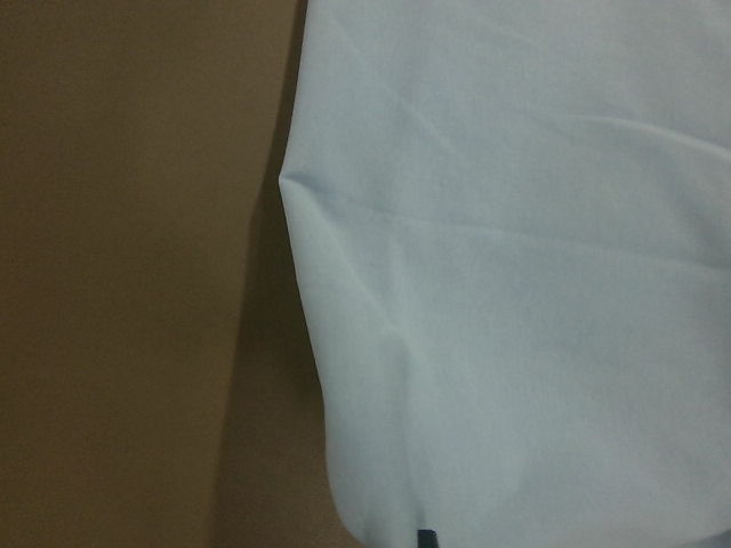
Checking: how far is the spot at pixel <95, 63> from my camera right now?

Estimated at 7.8 in.

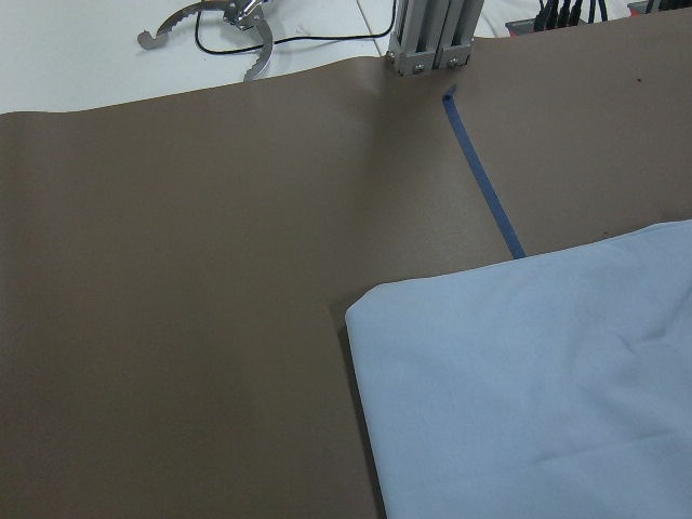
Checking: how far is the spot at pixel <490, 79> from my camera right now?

Estimated at 17.7 in.

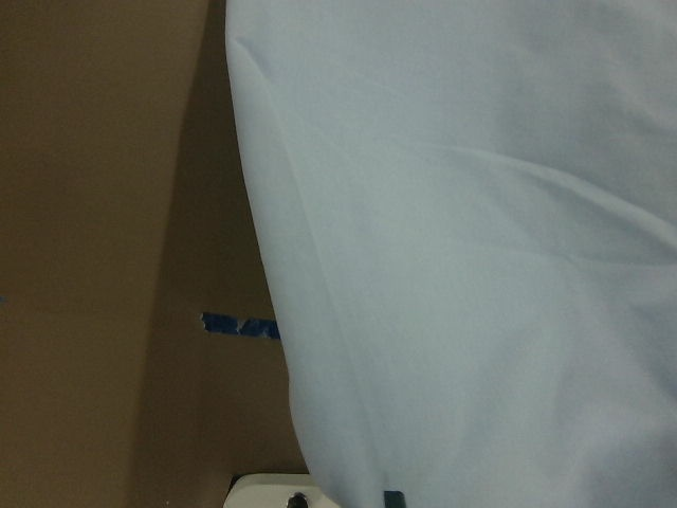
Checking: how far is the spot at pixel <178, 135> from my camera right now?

Estimated at 9.9 in.

